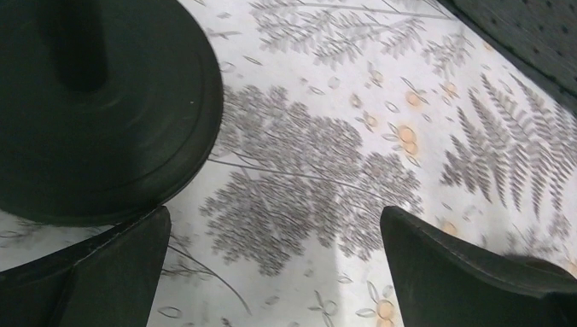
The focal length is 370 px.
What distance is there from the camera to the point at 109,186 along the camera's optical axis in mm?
131

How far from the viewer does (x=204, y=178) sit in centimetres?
16.2

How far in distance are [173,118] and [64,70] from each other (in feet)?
0.131

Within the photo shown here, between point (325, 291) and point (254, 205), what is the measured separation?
0.053 meters

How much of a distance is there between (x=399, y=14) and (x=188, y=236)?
0.600 ft

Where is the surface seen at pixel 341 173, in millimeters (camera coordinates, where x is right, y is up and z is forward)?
(27, -5, 190)

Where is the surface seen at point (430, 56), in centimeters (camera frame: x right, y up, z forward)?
(9.0, 6.7, 23.3)

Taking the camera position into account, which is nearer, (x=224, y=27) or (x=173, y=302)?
(x=173, y=302)

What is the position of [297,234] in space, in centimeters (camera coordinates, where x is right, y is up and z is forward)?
(0.4, -3.3, 17.4)

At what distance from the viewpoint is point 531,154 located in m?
0.252

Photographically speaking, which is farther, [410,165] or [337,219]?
[410,165]

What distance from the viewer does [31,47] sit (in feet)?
0.407

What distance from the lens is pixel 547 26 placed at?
0.267 m

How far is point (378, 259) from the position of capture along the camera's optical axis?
188 mm

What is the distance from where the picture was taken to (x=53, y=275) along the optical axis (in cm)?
7.4

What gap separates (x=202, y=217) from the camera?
0.159 m

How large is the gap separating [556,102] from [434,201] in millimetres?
149

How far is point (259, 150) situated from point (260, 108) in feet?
0.070

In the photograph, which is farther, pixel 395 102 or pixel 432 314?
pixel 395 102

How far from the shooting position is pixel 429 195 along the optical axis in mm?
210

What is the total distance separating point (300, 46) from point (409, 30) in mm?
80

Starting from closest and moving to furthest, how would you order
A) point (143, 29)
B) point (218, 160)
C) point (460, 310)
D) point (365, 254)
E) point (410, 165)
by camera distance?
point (460, 310) < point (143, 29) < point (218, 160) < point (365, 254) < point (410, 165)

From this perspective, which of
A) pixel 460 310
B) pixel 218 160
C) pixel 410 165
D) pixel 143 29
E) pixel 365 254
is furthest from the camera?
pixel 410 165
